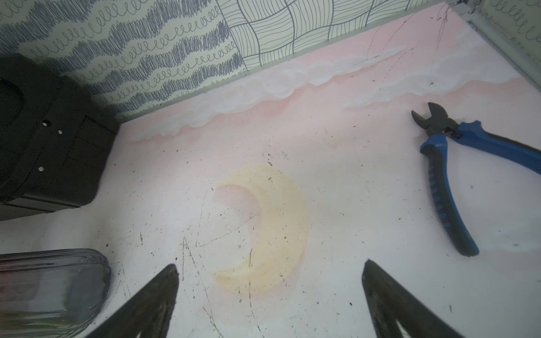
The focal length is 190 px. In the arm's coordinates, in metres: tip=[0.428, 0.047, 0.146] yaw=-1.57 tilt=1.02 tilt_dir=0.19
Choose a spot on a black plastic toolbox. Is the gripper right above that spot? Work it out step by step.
Black plastic toolbox: pixel (57, 131)
Where the gripper would land: (304, 278)
Gap right in the picture ≈ -0.371 m
Gap up in the picture ≈ 0.193 m
Picture right, in the arm's axes = (cos(yaw), sin(yaw)) = (cos(-1.57), sin(-1.57)) = (0.001, -1.000)
Picture up, in the arm's axes = (-sin(yaw), cos(yaw)) = (1.000, 0.001)
Move = gap right × picture right + gap up × picture up = -0.371 × (0.001, -1.000) + 0.193 × (1.000, 0.001) = (0.193, 0.371) m
New position = tip + move = (0.428, 0.047) + (0.193, 0.371) = (0.621, 0.418) m
Length of the move = √(0.193² + 0.371²) = 0.418 m
Lined up (within 0.02 m)? 0.418 ≥ 0.02, so no
